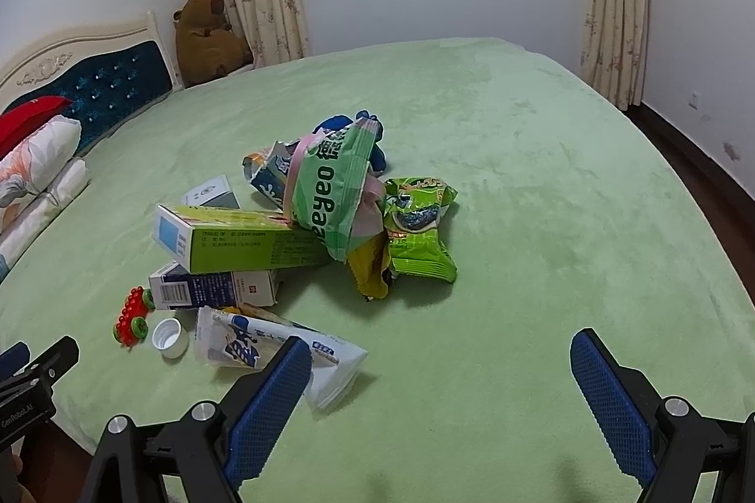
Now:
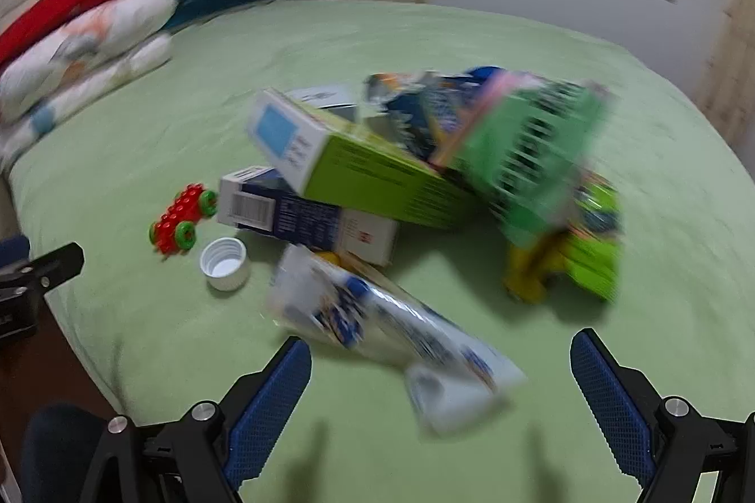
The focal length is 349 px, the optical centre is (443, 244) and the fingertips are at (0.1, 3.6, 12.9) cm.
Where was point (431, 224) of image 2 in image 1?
[296, 264]
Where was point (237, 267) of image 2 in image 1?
[177, 337]
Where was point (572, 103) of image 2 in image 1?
[341, 144]
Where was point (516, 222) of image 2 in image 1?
[332, 245]
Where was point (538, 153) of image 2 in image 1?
[327, 190]
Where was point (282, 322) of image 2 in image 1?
[211, 363]
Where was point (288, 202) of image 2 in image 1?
[196, 280]
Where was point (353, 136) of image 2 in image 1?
[215, 222]
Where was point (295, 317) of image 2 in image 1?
[216, 356]
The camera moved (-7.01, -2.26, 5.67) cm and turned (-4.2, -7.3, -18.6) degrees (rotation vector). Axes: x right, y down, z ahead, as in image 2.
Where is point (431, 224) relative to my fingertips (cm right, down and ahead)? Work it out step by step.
In image 1: (296, 264)
Lens distortion: too large to triangulate
Depth by eye ≈ 21.9 cm
Right of the camera = (x - centre x) · depth / focal length = (431 - 443) · 21.9 / 349 = -0.8 cm
Down from the camera = (y - centre y) · depth / focal length = (224 - 244) · 21.9 / 349 = -1.3 cm
Offset = (right, down, depth) - fingertips = (-0.8, -1.3, 21.9) - (0.1, 3.6, 12.9) = (-0.9, -4.9, 9.0) cm
If I closed now, would that point be between the fingertips? no
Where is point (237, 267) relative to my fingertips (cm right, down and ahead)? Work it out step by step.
In image 1: (177, 337)
Lens distortion: noticeable, but triangulation still works here
With the camera's turn undone = (177, 337) rotated by (4.2, 7.3, 18.6) degrees = (233, 230)
Disparity in y = 230 - 267 = -37 px
Pixels from centre = 230 - 244 = -14 px
Depth = (focal length · move down - pixels from centre · move ahead) / disparity = (349 · (-2.26) - (-14) · 5.67) / (-37) = (-788.74 - (-79.38)) / (-37) = -709.36 / (-37) = 19.2 cm
Right of the camera ≈ -13.0 cm
Down from the camera ≈ 1.4 cm
Offset = (right, down, depth) - fingertips = (-13.0, 1.4, 19.2) - (0.1, 3.6, 12.9) = (-13.1, -2.2, 6.3) cm
If I closed now, would that point be between the fingertips? no
